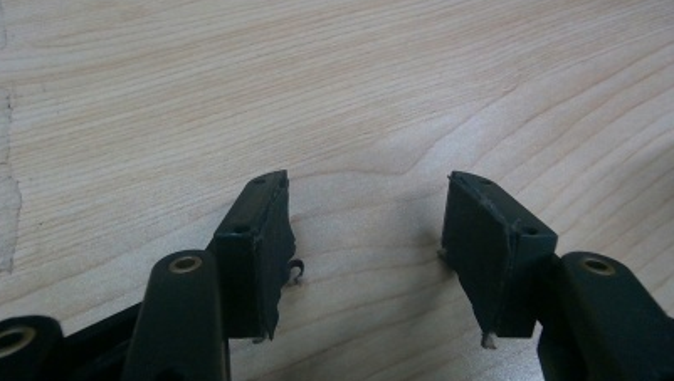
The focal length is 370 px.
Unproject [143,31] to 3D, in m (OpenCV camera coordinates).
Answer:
(-0.080, -0.066, 0.148)

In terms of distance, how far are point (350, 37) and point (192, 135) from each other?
73 mm

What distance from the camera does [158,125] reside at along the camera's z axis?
0.418 ft

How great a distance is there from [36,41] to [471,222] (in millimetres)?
178

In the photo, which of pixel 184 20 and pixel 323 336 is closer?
pixel 323 336

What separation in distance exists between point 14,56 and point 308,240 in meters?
0.141

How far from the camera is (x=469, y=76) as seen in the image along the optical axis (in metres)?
0.138

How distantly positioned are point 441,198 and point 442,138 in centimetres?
2.3

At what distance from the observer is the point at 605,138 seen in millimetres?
126

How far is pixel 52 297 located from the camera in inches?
3.95

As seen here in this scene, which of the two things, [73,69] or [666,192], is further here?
[73,69]

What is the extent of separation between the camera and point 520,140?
0.410ft

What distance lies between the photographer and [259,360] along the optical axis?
0.310 ft

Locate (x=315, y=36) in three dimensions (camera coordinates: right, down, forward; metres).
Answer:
(-0.009, -0.063, 0.147)

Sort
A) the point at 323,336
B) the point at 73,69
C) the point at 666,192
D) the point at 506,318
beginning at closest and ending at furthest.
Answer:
the point at 506,318
the point at 323,336
the point at 666,192
the point at 73,69

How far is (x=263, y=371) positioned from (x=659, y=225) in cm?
12.5

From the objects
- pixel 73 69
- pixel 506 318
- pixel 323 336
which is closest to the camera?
pixel 506 318

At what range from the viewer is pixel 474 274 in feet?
0.271

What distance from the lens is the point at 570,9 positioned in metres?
0.157

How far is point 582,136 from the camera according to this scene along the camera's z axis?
0.414 ft

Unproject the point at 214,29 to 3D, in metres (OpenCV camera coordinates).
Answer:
(-0.051, -0.067, 0.149)

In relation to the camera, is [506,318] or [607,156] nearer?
[506,318]

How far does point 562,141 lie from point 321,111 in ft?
0.275
